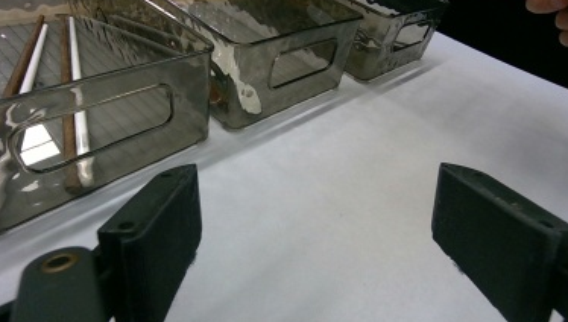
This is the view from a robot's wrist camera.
### Is pixel (363,228) located more distant from the camera compared to pixel (315,312)?
A: Yes B: No
A

### Is pixel (199,104) located more distant from the camera compared to pixel (205,6)?
A: No B: Yes
A

### Is pixel (354,137) located more distant from the camera compared to pixel (538,284)?
A: Yes B: No
A

